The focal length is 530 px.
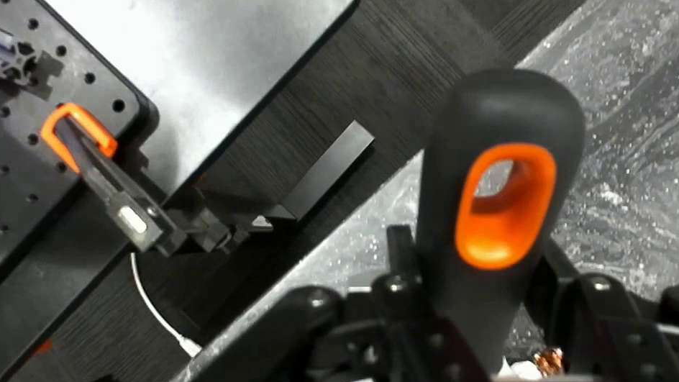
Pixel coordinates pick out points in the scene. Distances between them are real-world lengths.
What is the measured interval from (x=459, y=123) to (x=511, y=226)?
3.5 centimetres

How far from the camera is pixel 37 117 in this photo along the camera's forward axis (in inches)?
13.67

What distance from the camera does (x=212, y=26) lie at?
0.349 meters

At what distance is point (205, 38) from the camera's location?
349 millimetres

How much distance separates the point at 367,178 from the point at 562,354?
1266 millimetres

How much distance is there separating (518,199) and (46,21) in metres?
0.342

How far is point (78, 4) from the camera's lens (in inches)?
14.19

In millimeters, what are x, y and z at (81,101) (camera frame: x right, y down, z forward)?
(-163, -57, 345)

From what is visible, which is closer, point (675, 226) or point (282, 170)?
point (675, 226)

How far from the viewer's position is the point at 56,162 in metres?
0.342

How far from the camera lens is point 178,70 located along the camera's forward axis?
1.146 feet

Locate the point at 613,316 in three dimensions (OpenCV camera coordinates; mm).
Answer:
(56, 26, 105)

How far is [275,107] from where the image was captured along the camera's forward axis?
1448 millimetres

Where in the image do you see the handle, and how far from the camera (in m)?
[507,104], 0.111 m

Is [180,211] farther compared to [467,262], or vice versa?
[180,211]

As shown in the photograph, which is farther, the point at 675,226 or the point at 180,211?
the point at 180,211

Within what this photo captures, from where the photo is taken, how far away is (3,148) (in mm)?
348

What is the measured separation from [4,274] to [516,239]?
0.335 meters
